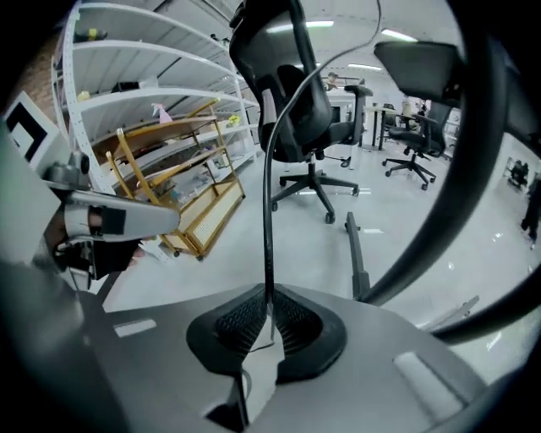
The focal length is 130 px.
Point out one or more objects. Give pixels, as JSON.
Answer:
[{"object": "thin black cable", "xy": [269, 211]}]

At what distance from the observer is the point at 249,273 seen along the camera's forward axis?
550mm

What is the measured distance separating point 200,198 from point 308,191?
0.87 m

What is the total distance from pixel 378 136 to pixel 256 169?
8.482ft

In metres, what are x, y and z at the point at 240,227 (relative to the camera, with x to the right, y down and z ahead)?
(-0.197, 0.055, 0.807)

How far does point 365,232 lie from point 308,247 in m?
0.34

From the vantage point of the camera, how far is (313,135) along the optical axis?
1.451 ft

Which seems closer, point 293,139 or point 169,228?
point 169,228

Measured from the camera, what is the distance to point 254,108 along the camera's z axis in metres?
2.06

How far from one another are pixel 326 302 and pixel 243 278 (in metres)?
0.54

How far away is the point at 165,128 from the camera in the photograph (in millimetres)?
426

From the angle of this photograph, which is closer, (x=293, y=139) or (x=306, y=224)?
(x=293, y=139)

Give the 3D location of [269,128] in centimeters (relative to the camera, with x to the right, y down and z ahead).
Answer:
(-0.9, -42.1, 51.7)

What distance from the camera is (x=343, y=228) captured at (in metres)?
0.65

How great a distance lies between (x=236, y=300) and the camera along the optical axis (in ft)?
0.25

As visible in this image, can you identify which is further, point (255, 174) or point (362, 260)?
point (255, 174)

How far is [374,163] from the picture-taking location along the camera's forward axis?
132.4 cm

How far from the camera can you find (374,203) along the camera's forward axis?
2.484 feet
